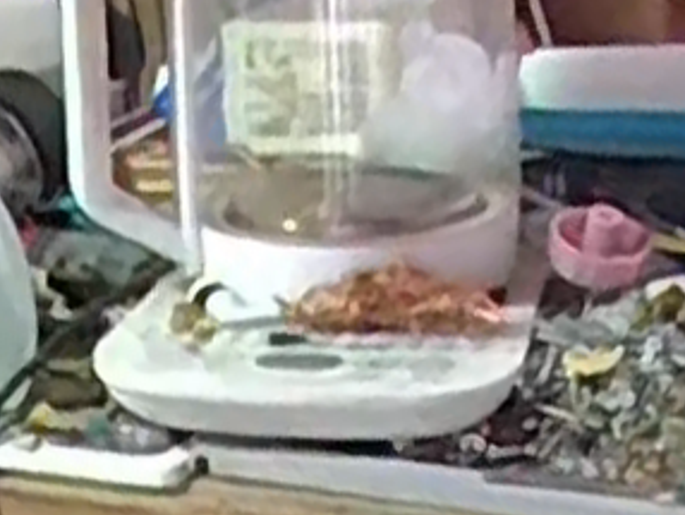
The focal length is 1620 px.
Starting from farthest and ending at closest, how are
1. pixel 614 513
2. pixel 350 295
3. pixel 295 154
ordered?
pixel 295 154
pixel 350 295
pixel 614 513

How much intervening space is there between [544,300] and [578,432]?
7.8cm

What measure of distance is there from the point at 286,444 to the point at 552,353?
10.9 centimetres

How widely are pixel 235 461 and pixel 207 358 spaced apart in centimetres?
4.1

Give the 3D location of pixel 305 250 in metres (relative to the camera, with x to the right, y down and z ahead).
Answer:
(-0.015, -0.003, 0.643)

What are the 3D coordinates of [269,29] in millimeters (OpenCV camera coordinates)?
(-34, -106, 757)

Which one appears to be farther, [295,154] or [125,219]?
[295,154]

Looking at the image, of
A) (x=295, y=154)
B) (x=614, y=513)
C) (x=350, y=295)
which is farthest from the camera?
(x=295, y=154)

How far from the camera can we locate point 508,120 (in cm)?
72.7

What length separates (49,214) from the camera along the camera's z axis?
31.16 inches

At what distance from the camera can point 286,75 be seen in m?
0.785

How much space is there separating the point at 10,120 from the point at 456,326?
0.262 meters

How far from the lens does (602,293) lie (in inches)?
26.18

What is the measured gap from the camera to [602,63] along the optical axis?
0.850 meters

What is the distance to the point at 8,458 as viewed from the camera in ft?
2.062

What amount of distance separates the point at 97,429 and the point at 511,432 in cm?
16.7

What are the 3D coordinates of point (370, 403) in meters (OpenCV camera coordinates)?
(0.010, 0.054, 0.601)

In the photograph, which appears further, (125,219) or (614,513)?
(125,219)

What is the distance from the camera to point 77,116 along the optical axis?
66.3 centimetres

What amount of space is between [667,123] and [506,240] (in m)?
0.097

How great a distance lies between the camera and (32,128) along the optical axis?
77.5 cm

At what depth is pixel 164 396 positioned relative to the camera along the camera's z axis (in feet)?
2.007
